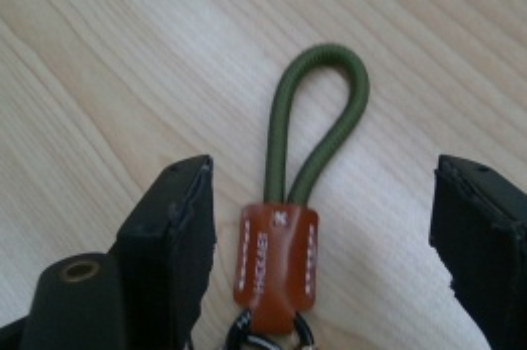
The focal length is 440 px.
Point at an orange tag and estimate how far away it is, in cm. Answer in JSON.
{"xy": [276, 252], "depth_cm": 13.7}
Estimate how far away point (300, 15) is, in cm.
17.6
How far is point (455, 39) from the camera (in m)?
0.172
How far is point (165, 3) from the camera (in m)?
0.178
